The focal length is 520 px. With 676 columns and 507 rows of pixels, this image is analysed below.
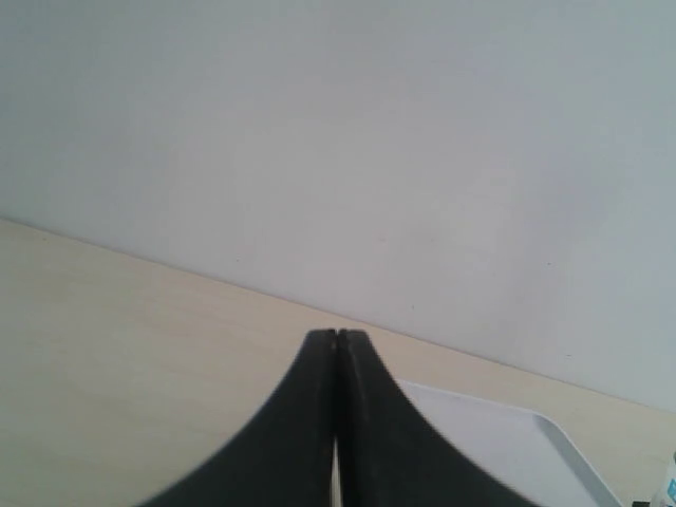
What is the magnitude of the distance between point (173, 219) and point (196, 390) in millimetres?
250

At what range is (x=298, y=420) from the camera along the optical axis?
0.08m

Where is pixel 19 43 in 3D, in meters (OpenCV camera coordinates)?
(-0.345, -0.203, 0.572)

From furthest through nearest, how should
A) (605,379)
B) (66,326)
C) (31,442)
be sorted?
(605,379)
(66,326)
(31,442)

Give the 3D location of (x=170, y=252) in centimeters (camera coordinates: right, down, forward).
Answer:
(-21.4, 3.0, 67.7)

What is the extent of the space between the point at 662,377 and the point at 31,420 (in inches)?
31.53

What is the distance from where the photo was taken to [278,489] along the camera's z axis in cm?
6.1

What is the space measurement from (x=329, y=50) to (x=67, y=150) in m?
0.33

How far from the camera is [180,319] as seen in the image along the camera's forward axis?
0.58 meters

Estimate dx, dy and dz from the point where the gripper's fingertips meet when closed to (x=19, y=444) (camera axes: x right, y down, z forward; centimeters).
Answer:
(-22.1, 11.7, 24.5)

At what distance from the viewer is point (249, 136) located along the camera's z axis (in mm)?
615

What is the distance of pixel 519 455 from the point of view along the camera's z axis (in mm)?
568

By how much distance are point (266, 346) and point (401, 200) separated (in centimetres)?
24.2

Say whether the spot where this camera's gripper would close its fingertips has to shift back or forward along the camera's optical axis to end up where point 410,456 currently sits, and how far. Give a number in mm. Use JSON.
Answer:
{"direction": "back", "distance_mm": 50}

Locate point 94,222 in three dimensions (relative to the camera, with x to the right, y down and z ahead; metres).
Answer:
(-0.303, -0.010, 0.658)

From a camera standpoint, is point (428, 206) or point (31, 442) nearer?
point (31, 442)

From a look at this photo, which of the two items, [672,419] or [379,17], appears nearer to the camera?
[379,17]

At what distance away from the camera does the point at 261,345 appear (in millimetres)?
591

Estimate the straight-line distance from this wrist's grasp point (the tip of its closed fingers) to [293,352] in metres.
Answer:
0.50

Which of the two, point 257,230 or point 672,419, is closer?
point 257,230

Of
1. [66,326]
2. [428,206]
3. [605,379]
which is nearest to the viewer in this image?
[66,326]

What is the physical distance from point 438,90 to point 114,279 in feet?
1.43

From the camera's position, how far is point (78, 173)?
24.88 inches

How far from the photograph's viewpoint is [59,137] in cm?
61.4

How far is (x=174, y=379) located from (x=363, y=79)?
37.2 cm

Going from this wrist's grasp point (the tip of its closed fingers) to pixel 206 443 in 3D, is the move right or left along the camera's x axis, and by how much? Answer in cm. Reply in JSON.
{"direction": "left", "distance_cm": 10.7}

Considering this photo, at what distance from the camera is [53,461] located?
362mm
